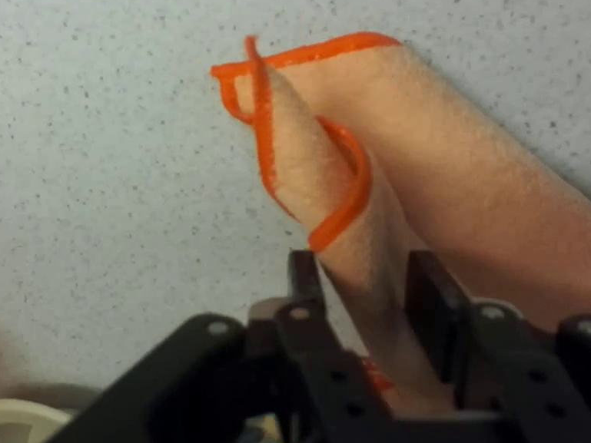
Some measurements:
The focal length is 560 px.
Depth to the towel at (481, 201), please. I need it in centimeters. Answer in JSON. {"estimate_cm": 19.0}
